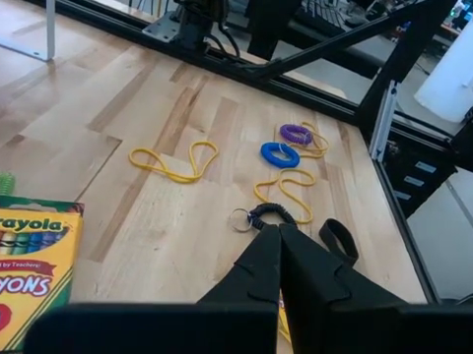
Question: Which edge of the image, left or right, is the gripper closer to than the green coil at (1, 178) is?
a. left
b. right
Answer: b. right

Question: Suppose a robot drags the green coil at (1, 178) a little to the left. Relative to the image, is that toward the centre or away from the centre?
a. away from the centre
b. toward the centre
Answer: a. away from the centre

